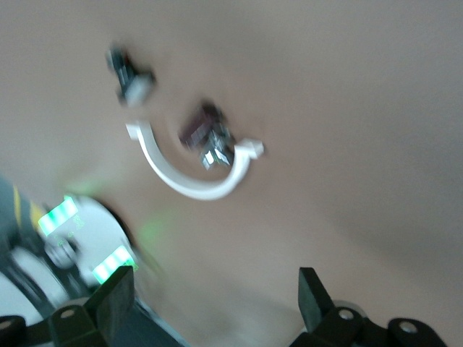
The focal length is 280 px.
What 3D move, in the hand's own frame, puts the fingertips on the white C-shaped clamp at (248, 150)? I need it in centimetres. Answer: Measured from the fingertips in the tool frame, the white C-shaped clamp at (248, 150) lies 2.7 centimetres right, 7.9 centimetres up and 17.4 centimetres forward.
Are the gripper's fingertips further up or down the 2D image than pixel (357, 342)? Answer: The gripper's fingertips are further up in the 2D image.
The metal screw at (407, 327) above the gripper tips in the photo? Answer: No.
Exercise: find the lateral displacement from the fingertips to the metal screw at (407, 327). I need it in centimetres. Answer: The off-center distance of the metal screw at (407, 327) from the gripper centerline is 7.0 centimetres right.
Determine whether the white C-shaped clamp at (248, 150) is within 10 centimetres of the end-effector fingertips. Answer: No
